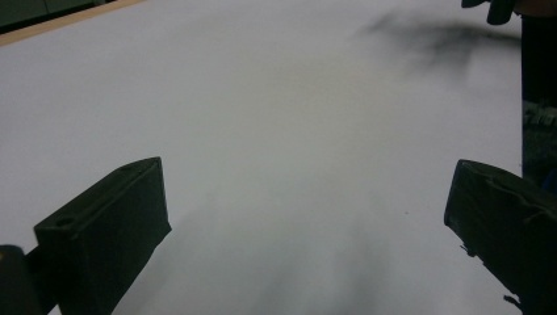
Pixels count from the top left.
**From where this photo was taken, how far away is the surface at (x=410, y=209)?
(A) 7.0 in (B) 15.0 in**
A

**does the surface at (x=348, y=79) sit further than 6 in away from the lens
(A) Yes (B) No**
A

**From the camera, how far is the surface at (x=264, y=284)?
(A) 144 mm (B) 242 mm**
A

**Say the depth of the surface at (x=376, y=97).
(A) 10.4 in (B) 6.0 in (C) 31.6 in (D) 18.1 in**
A

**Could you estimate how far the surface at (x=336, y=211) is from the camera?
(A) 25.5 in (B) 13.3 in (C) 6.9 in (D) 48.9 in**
C

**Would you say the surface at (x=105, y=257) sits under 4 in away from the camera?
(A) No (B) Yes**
B

